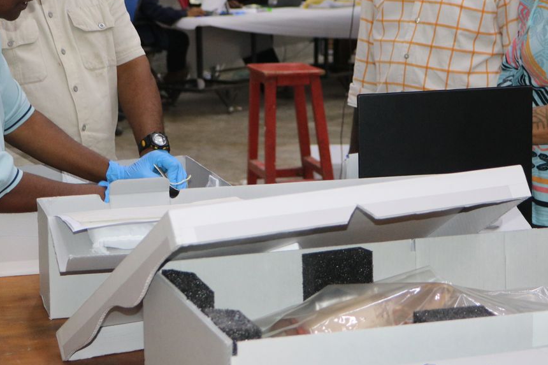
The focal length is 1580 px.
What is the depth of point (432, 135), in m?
3.223
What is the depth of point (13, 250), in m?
3.158
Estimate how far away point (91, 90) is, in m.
4.173
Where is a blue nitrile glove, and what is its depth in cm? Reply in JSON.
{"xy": [150, 169], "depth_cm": 340.0}
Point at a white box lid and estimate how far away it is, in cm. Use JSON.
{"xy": [302, 227], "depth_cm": 236.6}
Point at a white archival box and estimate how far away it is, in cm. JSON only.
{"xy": [93, 265], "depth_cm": 277.2}
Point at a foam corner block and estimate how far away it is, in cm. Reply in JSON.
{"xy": [450, 313], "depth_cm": 228.7}
